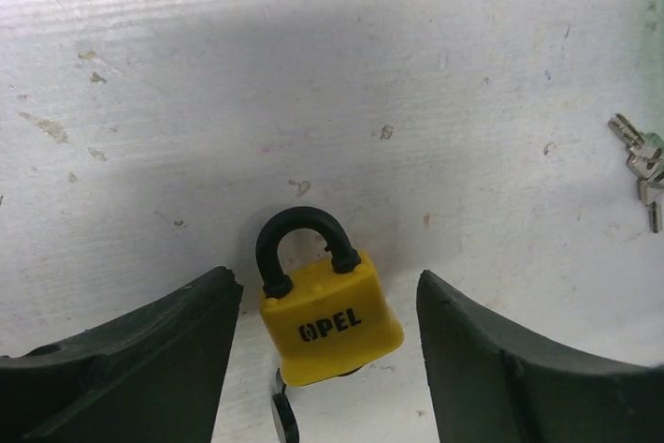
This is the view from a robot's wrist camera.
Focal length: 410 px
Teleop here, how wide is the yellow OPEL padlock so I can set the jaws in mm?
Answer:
43 mm
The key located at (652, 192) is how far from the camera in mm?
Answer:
200 mm
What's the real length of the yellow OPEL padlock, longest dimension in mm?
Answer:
65 mm
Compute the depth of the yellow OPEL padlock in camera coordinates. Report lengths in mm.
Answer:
146 mm
